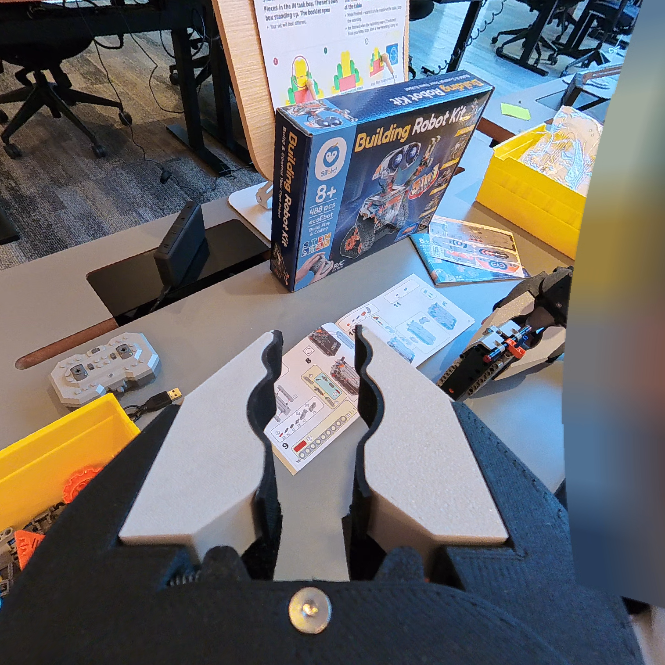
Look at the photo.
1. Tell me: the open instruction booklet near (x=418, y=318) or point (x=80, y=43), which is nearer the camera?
the open instruction booklet near (x=418, y=318)
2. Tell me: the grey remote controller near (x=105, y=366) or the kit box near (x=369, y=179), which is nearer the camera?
the grey remote controller
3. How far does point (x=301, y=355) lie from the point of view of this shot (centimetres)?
~45.6 cm
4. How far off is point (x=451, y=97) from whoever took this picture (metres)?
~0.474 m
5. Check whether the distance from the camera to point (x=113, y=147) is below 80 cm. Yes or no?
no
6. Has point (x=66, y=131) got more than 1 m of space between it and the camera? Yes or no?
yes
